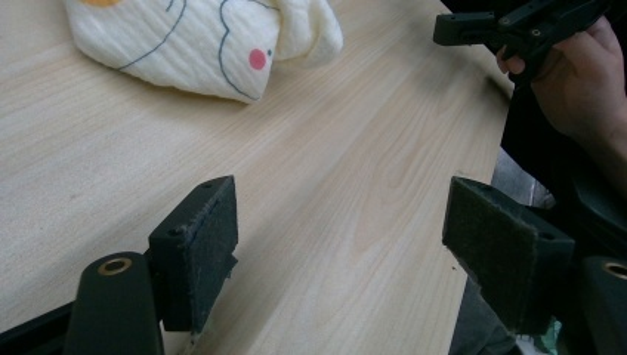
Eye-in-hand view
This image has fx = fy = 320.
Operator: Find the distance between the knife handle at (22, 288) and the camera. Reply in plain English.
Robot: I'd need a view that shows the knife handle, and this one doesn't.
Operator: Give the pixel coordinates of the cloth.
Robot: (200, 40)
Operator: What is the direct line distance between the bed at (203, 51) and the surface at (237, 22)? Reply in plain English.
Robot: There isn't a bed in this view.
